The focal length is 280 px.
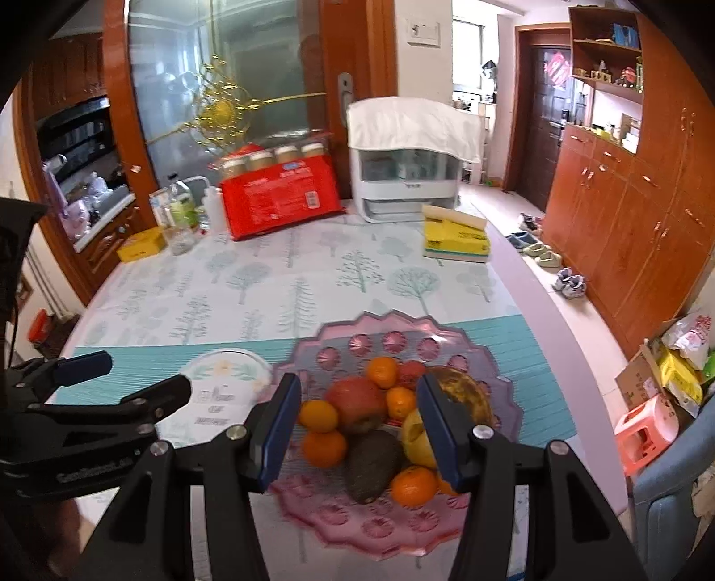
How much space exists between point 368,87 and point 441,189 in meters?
0.338

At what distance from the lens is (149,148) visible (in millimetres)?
565

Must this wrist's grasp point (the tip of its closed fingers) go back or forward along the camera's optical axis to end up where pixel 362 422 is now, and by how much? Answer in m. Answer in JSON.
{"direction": "forward", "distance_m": 0.129}

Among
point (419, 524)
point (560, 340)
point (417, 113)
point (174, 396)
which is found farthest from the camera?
point (417, 113)

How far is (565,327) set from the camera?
14.99 inches

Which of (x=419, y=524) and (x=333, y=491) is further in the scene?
(x=333, y=491)

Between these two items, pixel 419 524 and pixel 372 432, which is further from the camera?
pixel 372 432

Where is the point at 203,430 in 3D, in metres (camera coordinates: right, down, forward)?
(-0.205, 0.163, 0.295)

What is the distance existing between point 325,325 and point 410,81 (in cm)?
66.2

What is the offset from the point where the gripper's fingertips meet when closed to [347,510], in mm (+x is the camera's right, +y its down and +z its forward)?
(-11, 154, 76)

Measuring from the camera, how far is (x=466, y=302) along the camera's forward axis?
0.436m

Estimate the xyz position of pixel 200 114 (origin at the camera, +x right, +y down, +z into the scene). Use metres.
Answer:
(-0.457, -0.559, 0.543)

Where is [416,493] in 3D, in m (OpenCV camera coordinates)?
(0.052, 0.166, 0.199)

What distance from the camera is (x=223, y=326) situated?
0.426 metres

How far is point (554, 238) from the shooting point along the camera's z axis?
1706 millimetres

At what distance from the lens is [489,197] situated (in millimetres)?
2561

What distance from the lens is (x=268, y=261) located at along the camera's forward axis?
54.9cm

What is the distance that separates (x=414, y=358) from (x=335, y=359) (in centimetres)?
9.8

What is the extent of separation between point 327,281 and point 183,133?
0.676m

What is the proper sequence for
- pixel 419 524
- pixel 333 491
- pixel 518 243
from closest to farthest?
1. pixel 419 524
2. pixel 333 491
3. pixel 518 243

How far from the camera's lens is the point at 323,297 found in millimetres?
462

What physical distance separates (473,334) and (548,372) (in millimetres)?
137

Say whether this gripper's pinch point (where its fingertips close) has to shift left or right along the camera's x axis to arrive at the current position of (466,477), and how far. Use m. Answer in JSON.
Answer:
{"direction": "right", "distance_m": 0.029}

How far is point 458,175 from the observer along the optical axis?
1.812 ft

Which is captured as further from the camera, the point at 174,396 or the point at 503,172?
the point at 503,172

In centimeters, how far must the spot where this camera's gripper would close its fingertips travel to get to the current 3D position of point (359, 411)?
14.6

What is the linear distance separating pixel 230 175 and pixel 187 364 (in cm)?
43.7
